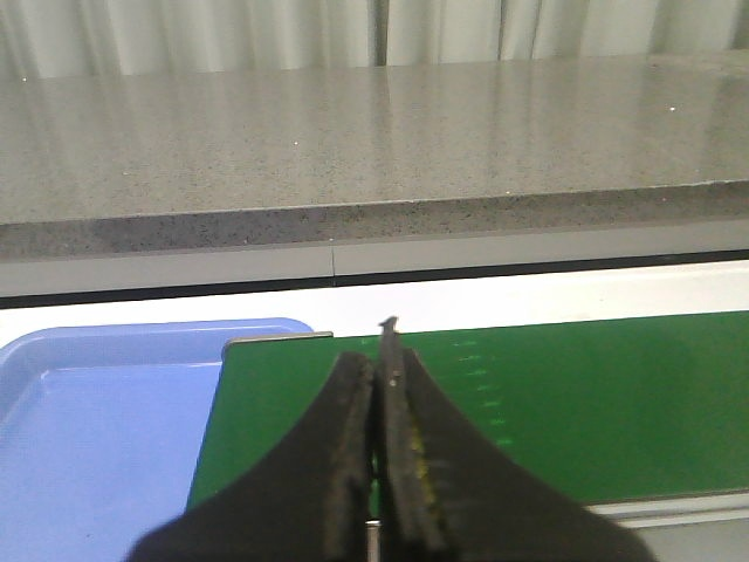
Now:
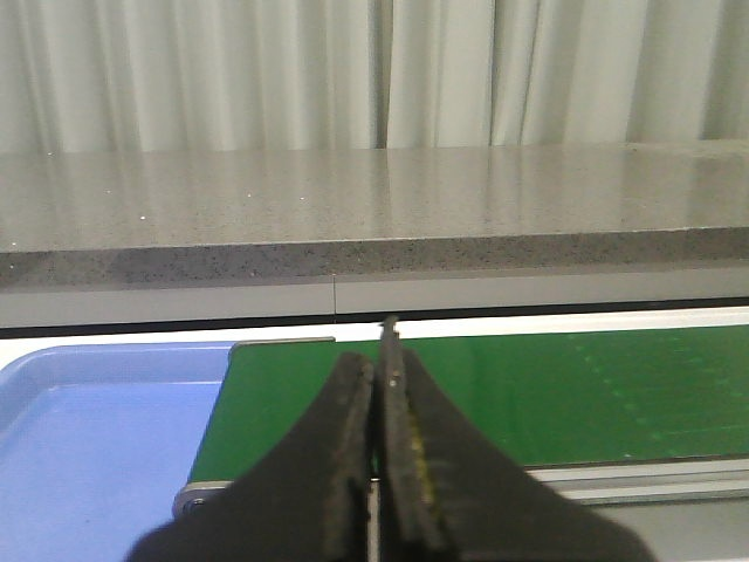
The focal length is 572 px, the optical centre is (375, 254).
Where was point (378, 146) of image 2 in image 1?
[378, 63]
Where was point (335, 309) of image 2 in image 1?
[334, 272]
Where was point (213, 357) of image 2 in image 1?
[211, 338]
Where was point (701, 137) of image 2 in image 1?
[730, 46]
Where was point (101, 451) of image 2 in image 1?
[99, 449]
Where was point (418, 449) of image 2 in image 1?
on the gripper
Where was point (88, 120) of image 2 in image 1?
[61, 40]
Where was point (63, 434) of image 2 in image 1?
[60, 429]
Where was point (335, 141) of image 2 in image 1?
[330, 59]
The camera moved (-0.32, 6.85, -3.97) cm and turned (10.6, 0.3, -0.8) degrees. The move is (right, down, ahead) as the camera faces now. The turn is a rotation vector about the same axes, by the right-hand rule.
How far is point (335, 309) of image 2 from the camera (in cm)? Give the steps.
Same point in image 1: (334, 272)
Lens distortion: small
With the camera's turn undone = (334, 272) rotated by (-10.6, -0.3, 0.8) degrees = (329, 379)
Disparity in y = 379 - 309 = 70 px
Pixels from centre = 379 - 254 = 125 px
Depth = (focal length * move down - pixels from centre * move ahead) / disparity = (572 * 6.85 - 125 * (-3.97)) / 70 = (3918.2 - (-496.25)) / 70 = 4414.45 / 70 = 63.1 cm
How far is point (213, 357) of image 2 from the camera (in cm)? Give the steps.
Same point in image 1: (211, 338)
Lens distortion: small
With the camera's turn undone = (211, 338) rotated by (-10.6, -0.3, 0.8) degrees = (198, 448)
Disparity in y = 448 - 357 = 91 px
Pixels from centre = 448 - 254 = 194 px
Depth = (focal length * move down - pixels from centre * move ahead) / disparity = (572 * 6.85 - 194 * (-3.97)) / 91 = (3918.2 - (-770.18)) / 91 = 4688.38 / 91 = 51.5 cm
